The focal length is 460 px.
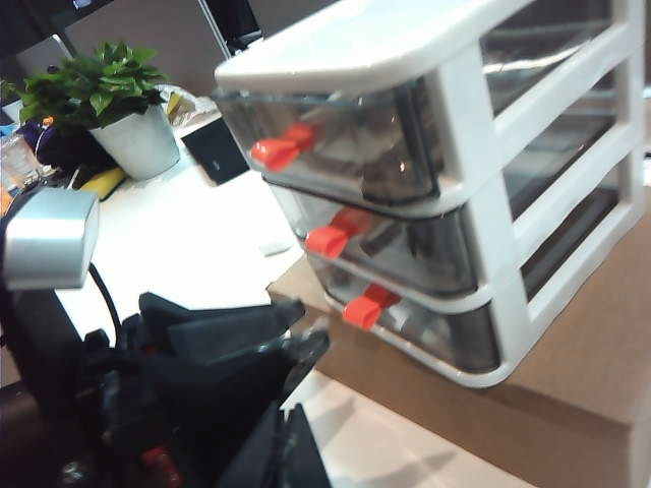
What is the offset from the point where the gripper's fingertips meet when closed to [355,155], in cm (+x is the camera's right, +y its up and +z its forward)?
(1.8, 7.1, 8.3)

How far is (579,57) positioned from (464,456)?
0.230 metres

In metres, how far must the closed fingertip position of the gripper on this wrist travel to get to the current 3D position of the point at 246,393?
0.113

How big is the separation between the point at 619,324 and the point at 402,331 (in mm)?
104

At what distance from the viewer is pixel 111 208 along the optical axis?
903mm

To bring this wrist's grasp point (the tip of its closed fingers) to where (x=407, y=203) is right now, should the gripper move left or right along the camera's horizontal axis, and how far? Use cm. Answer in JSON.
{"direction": "right", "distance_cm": 3.8}

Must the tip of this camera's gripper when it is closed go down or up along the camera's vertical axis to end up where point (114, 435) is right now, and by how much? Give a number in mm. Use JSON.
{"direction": "down", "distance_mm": 31}

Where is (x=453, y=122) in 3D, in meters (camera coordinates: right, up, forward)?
(0.040, 0.040, 0.154)

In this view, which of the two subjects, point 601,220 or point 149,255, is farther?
point 149,255

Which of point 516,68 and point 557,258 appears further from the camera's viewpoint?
point 557,258

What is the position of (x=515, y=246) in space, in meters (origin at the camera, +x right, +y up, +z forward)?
(0.078, -0.002, 0.197)

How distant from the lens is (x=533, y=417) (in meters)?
0.218

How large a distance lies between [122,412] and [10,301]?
55mm

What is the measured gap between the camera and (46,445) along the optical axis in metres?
0.174

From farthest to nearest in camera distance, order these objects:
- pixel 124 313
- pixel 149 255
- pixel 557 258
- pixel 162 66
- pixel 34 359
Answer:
pixel 162 66 → pixel 149 255 → pixel 124 313 → pixel 557 258 → pixel 34 359

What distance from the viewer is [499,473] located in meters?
0.272

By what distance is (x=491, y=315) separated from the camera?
0.201m

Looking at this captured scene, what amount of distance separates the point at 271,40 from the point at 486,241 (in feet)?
0.487

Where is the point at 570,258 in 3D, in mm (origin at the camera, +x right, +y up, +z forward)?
(126, -9, 246)

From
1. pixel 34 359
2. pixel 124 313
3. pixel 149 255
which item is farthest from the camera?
pixel 149 255

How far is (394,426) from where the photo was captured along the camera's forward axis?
1.048 ft

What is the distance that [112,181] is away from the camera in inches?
38.91

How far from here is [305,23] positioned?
24.4 centimetres

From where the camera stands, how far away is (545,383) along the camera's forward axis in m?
0.210

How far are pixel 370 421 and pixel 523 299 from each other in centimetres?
16.6

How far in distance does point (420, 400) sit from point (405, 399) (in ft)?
0.055

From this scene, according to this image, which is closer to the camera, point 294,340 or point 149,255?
point 294,340
